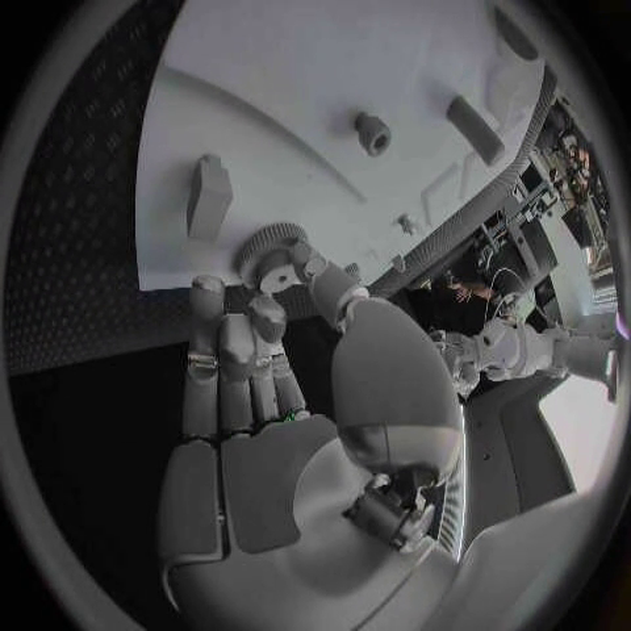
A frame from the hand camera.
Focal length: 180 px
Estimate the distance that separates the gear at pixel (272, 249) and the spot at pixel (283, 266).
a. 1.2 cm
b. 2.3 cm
a

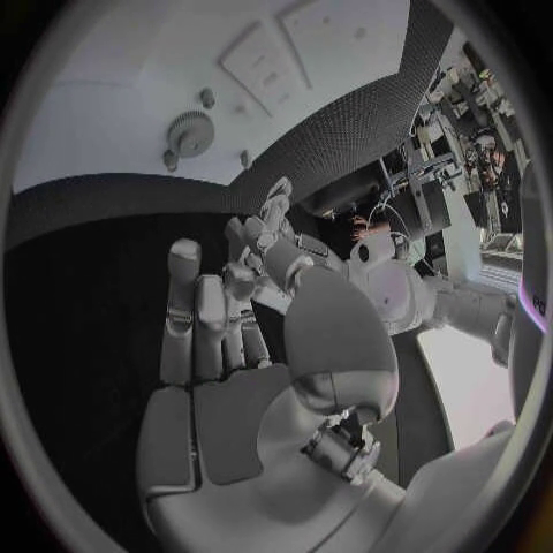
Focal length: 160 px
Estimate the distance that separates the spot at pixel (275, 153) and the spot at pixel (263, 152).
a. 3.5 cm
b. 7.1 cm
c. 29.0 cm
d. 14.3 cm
a

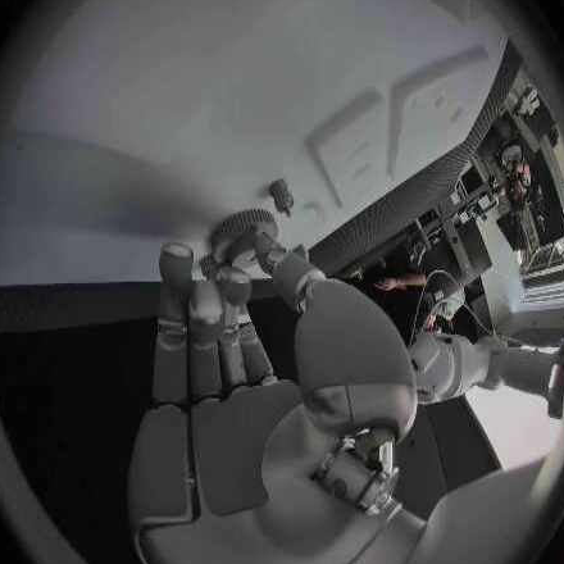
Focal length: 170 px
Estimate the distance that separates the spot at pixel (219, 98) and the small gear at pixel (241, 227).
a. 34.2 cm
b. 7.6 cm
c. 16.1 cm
b

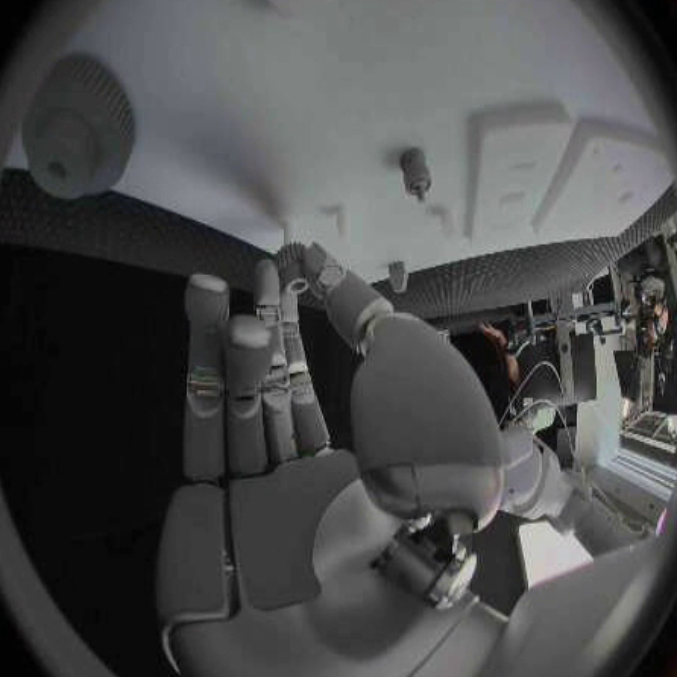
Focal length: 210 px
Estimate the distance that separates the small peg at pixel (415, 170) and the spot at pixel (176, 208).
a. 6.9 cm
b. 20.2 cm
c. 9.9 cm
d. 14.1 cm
d

